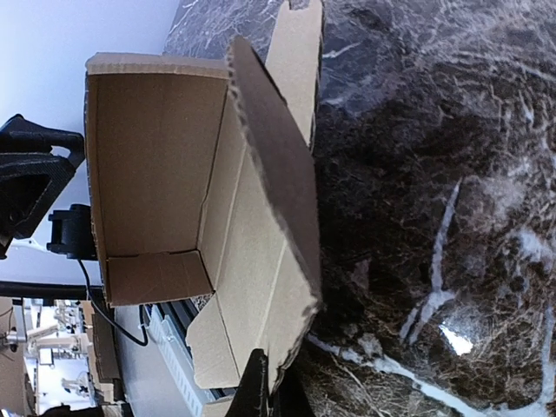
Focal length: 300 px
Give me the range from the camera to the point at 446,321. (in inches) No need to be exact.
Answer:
~4 inches.
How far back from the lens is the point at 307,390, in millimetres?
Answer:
~152 millimetres.
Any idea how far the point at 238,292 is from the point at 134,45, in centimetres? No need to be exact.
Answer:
~61 centimetres.
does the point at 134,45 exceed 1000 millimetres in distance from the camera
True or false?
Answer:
False.
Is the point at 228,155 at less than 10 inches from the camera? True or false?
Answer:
True.
